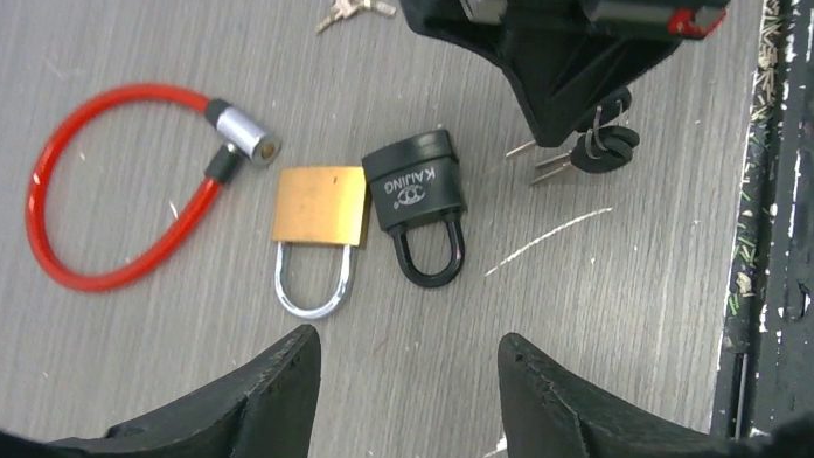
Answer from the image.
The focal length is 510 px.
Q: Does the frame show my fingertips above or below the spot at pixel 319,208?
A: below
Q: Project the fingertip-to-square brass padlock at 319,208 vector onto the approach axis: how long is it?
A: 161 millimetres
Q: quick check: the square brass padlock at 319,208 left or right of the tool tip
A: left
